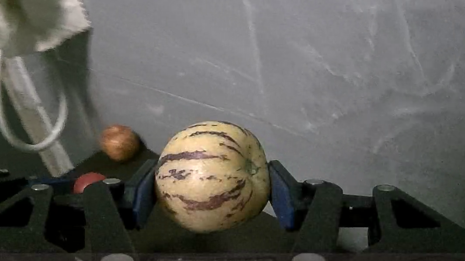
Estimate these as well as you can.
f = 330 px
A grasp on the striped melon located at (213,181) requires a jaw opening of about 4.4 centimetres.
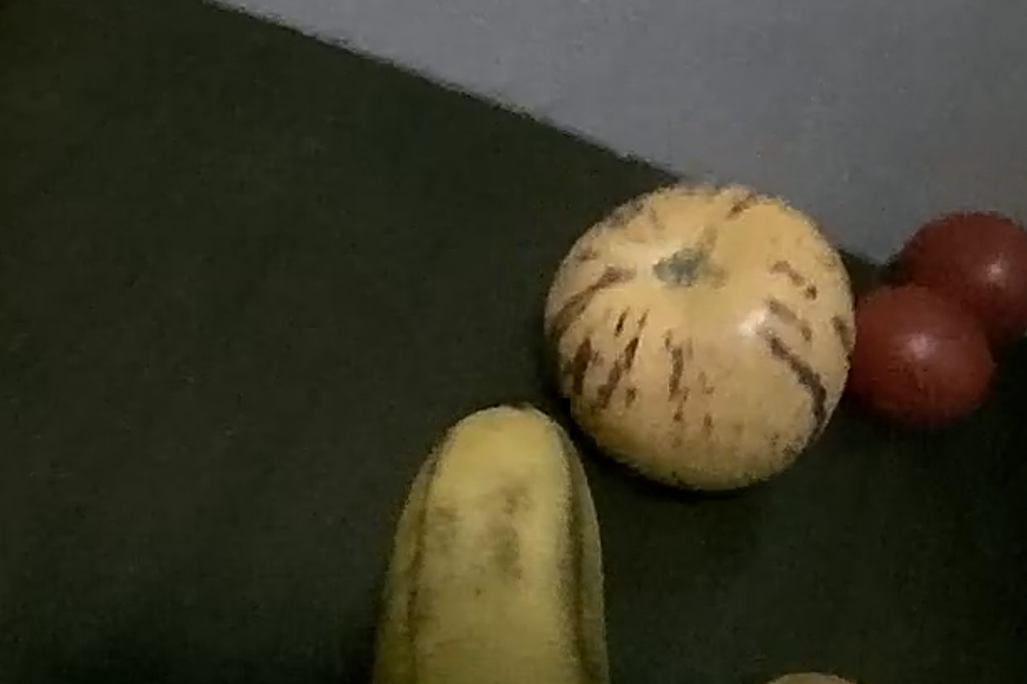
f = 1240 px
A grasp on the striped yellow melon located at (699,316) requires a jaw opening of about 5.1 centimetres.
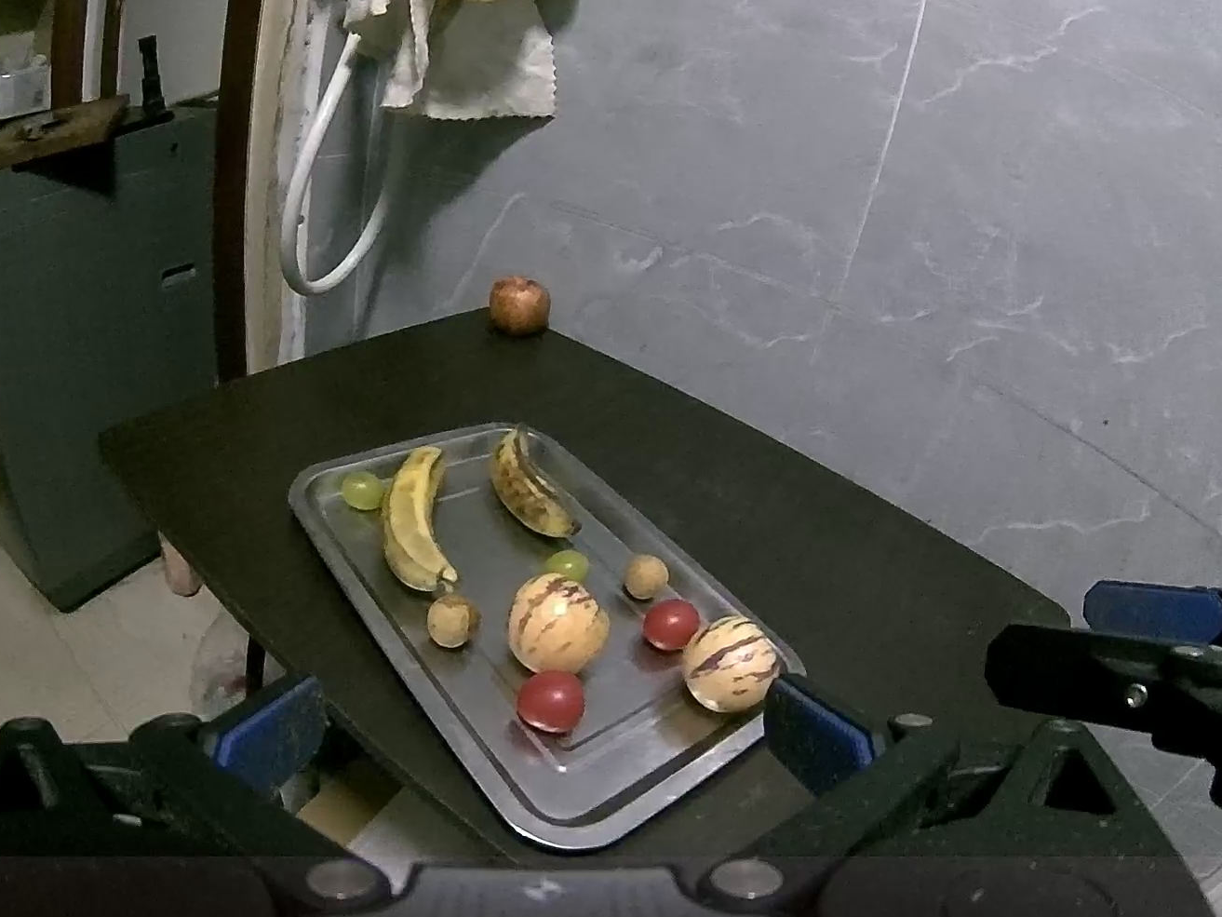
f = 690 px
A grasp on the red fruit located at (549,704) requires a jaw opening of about 3.3 centimetres.
